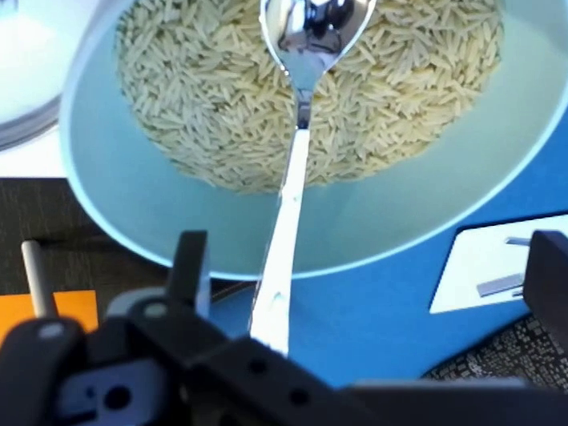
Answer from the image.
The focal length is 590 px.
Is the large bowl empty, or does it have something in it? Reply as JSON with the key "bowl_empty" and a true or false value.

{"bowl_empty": false}

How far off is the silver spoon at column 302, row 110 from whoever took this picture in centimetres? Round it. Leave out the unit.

19

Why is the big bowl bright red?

It's actually pale blue-green.

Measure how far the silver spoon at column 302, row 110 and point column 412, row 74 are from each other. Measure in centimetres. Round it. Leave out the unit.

4

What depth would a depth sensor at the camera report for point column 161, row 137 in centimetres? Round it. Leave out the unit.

21

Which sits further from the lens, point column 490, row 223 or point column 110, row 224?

point column 490, row 223

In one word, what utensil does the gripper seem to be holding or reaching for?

Spoon

